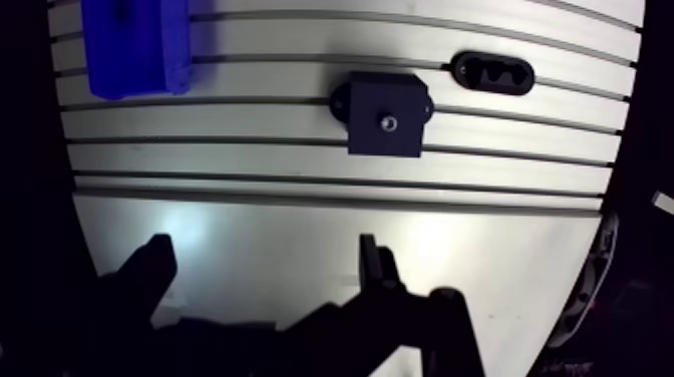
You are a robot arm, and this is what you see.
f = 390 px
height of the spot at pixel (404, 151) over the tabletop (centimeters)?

6.9 centimetres.

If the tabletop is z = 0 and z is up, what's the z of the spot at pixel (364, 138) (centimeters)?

7.0 centimetres.

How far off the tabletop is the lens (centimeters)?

43.4 centimetres.

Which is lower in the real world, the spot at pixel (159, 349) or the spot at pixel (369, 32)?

The spot at pixel (369, 32).

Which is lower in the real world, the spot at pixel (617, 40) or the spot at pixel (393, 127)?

The spot at pixel (617, 40).

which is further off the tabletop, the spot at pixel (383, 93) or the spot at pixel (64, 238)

The spot at pixel (383, 93).

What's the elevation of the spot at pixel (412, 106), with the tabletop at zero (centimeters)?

7.0 centimetres.

